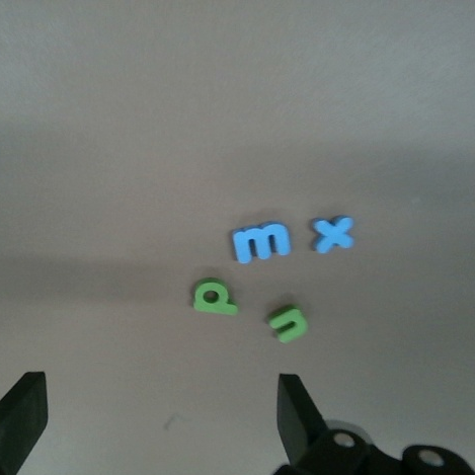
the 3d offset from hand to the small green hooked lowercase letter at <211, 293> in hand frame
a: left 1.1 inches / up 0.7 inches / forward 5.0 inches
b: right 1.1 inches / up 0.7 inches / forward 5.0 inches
b: right 1.1 inches / up 0.7 inches / forward 5.0 inches
